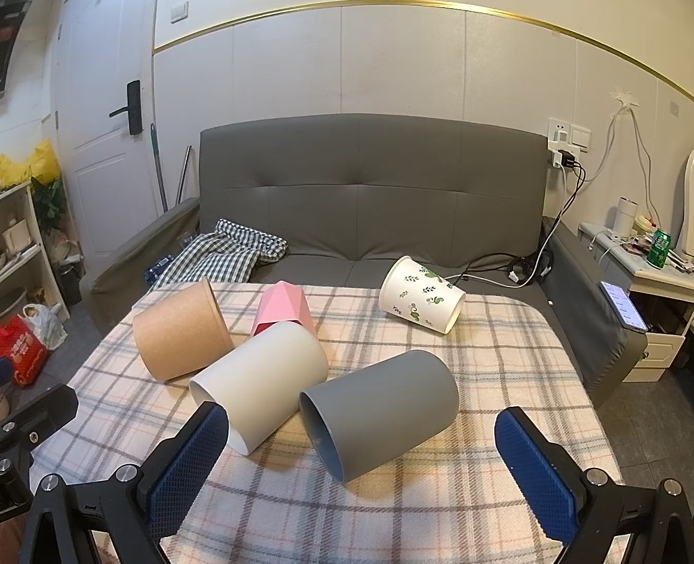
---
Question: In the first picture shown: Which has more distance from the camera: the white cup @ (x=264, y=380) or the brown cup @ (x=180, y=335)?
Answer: brown cup

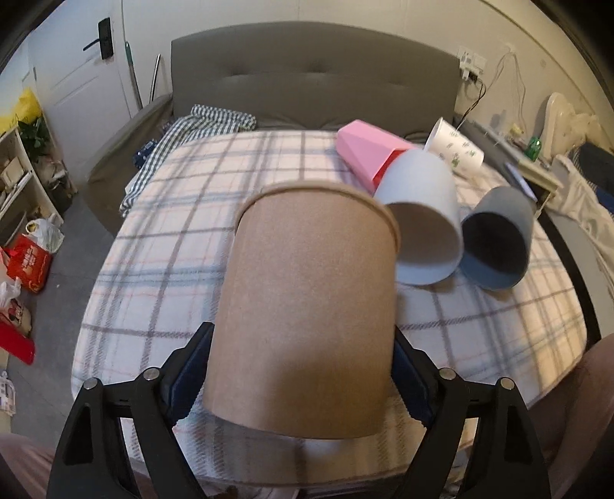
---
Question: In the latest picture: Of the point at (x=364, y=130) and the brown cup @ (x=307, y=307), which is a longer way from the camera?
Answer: point at (x=364, y=130)

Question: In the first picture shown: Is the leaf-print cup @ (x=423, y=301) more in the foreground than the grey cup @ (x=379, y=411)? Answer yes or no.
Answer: No.

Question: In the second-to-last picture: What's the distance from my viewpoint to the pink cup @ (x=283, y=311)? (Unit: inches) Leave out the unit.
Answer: 11.4

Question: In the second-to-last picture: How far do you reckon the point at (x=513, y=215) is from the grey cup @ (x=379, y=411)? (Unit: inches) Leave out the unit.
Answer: 34.6

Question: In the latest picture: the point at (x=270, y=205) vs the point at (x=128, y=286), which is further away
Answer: point at (x=128, y=286)

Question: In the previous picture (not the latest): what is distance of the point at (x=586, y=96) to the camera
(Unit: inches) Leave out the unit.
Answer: 28.6

